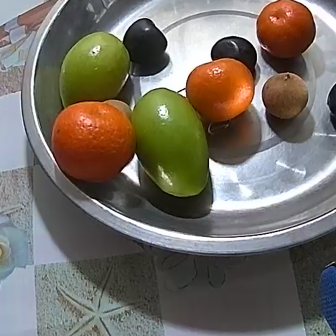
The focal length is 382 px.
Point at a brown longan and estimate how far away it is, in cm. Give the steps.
Position in the image: (285, 94)
Endpoints: (278, 73), (293, 119)
Size in the image = √((293 − 278)² + (119 − 73)²) = 48 px
Real size ≈ 2.6 cm
Distance from the camera = focal length × real size / size in the image = 382 × 2.6 / 48 = 20.7 cm
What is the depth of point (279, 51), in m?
0.212
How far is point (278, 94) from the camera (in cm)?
19.1
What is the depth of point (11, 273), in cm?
19.5
